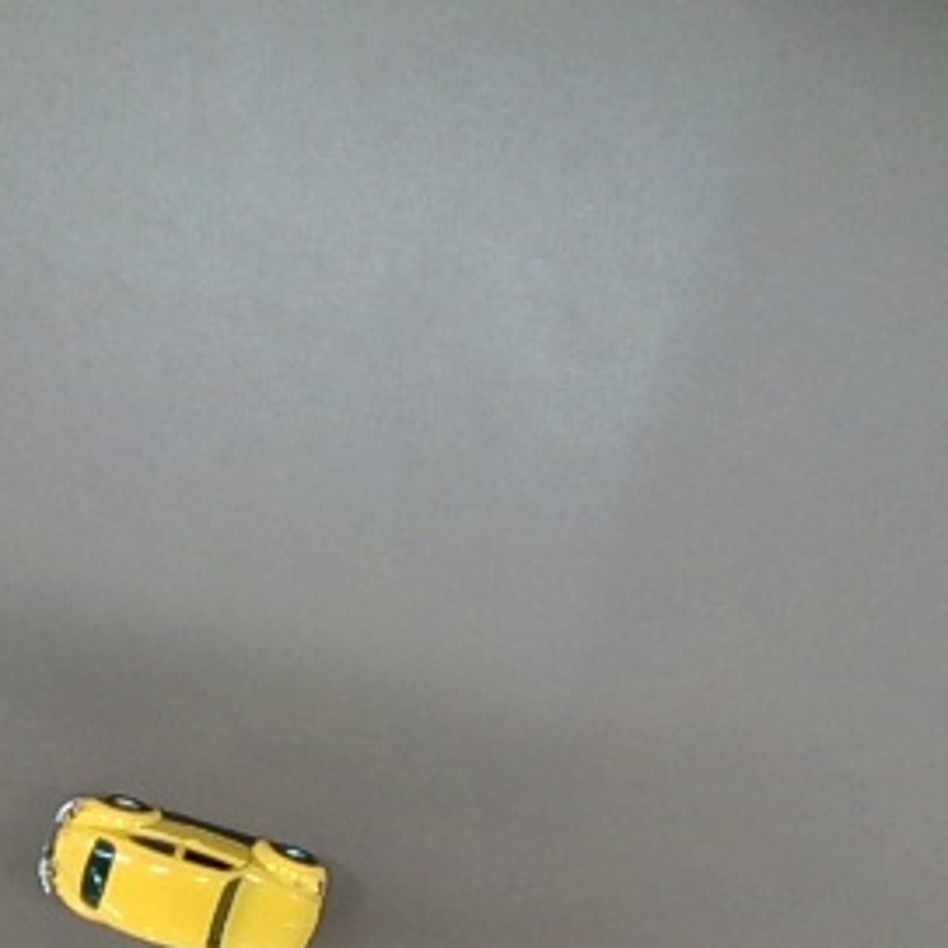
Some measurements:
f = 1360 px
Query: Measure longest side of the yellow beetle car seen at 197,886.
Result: 10.8 centimetres
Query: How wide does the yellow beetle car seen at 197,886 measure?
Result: 4.8 centimetres
